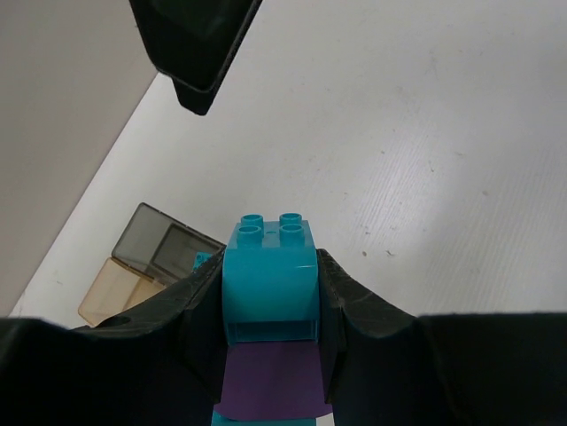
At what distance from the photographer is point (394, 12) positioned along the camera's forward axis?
1.618ft

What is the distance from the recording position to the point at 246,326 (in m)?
0.117

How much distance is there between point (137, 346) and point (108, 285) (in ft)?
1.472

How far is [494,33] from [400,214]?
0.263 meters

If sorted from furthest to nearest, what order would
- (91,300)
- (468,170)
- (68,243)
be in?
(68,243) → (91,300) → (468,170)

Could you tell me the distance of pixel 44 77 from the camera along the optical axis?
1.611 ft

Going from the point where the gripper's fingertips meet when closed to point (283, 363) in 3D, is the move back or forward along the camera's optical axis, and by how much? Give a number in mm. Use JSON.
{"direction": "back", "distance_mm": 27}

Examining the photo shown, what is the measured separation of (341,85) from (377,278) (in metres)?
0.272

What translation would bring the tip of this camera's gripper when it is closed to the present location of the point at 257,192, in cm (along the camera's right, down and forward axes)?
(-3.3, -5.1, 32.1)

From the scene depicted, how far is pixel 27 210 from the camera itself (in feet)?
1.744

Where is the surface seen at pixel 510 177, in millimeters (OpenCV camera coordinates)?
(239, -44, 366)

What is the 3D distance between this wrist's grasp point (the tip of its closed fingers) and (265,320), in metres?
0.041

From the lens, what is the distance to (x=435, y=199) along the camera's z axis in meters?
0.385

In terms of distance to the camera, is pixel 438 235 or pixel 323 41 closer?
pixel 438 235

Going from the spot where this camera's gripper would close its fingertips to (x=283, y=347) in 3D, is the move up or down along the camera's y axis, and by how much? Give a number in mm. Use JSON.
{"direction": "down", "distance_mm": 29}

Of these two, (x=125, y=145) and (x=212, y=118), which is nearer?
(x=212, y=118)

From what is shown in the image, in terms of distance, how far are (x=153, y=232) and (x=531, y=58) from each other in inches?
20.46

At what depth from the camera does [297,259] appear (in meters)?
0.113

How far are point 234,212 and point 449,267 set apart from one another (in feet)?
0.894

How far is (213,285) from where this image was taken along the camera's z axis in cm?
10.5

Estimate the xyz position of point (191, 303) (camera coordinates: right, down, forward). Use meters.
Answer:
(-0.024, 0.022, 0.088)

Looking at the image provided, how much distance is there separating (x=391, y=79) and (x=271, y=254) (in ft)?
1.375

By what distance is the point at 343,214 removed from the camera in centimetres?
41.7

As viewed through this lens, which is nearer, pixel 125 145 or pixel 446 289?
pixel 446 289

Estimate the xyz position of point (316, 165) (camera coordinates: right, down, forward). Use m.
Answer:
(0.040, -0.068, 0.452)

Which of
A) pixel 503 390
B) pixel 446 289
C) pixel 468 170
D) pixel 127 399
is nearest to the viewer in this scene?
pixel 503 390

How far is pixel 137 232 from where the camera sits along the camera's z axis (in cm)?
45.8
